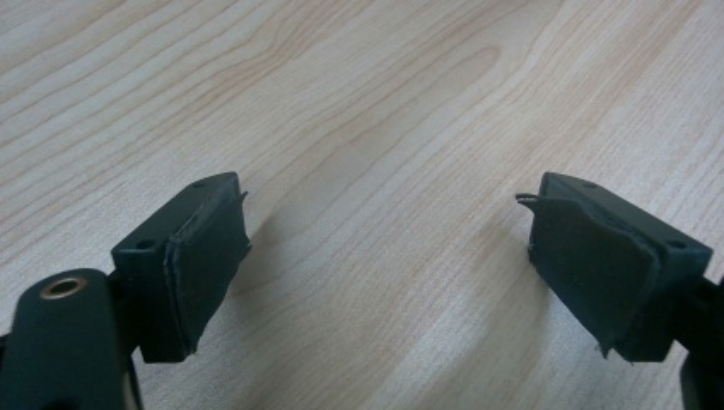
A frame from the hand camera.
- What depth does the camera see the spot at (x=444, y=190) at? A rough figure will do.
- 4 inches
- depth of the spot at (x=386, y=368)
A rough figure will do.
- 4 inches
- What distance is there between the spot at (x=48, y=210) and the spot at (x=210, y=304)? A rough figure will do.
- 3 inches
